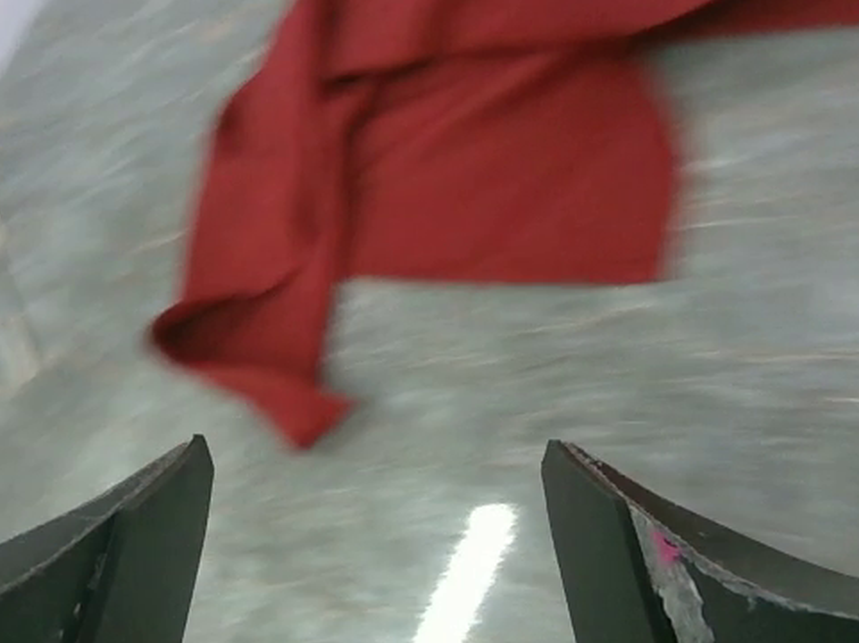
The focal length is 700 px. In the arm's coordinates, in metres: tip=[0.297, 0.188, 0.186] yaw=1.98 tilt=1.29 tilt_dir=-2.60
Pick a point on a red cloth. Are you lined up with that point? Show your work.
Red cloth: at (450, 118)
Where the gripper would land if it went straight down: (550, 555)
Gap right in the image ≈ -0.026 m
Gap up in the image ≈ 0.228 m
Image right, in the arm's axes = (cos(yaw), sin(yaw)) = (cos(1.98), sin(1.98)) = (-0.398, 0.917)
Image up, in the arm's axes = (-sin(yaw), cos(yaw)) = (-0.917, -0.398)
Move = gap right · image right + gap up · image up = -0.026 · (-0.398, 0.917) + 0.228 · (-0.917, -0.398) = (-0.199, -0.115) m
Goal = tip + move = (0.297, 0.188) + (-0.199, -0.115) = (0.098, 0.073) m
Distance to move = √((-0.199)² + (-0.115)²) = 0.230 m
Lined up (within 0.02 m)? 0.230 ≥ 0.02, so no
